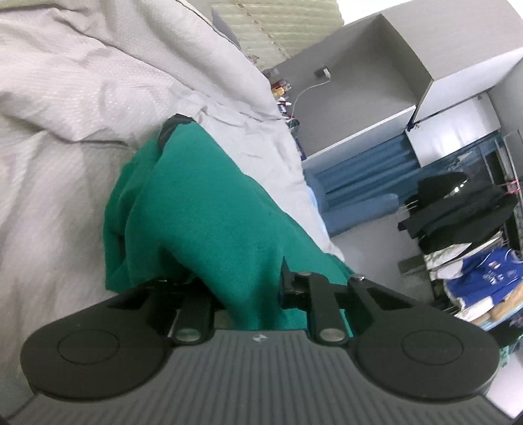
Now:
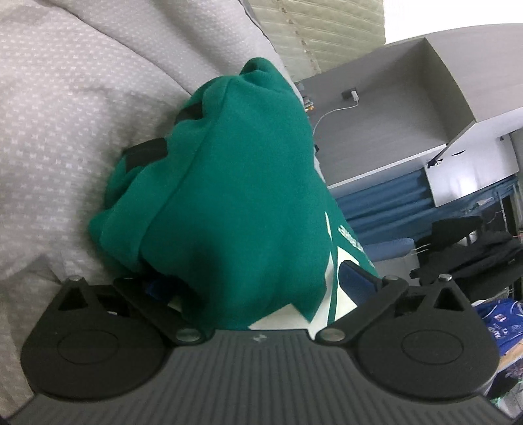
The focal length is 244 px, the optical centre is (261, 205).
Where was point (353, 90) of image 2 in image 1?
[324, 68]
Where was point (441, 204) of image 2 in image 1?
[426, 164]
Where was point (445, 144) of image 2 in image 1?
[414, 106]
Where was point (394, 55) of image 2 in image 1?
[355, 33]
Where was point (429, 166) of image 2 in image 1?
[409, 129]
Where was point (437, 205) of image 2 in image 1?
[422, 165]
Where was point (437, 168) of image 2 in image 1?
[418, 131]
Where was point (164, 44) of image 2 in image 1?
[169, 61]
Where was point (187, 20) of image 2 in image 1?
[179, 46]
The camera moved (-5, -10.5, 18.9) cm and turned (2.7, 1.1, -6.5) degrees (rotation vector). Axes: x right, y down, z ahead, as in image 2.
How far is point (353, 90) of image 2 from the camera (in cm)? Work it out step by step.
Same point in image 1: (324, 68)
Lens distortion: too large to triangulate
Depth ≈ 117.1 cm
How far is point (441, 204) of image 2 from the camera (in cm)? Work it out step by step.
Same point in image 1: (426, 164)
Lens distortion: too large to triangulate
Depth ≈ 163.8 cm
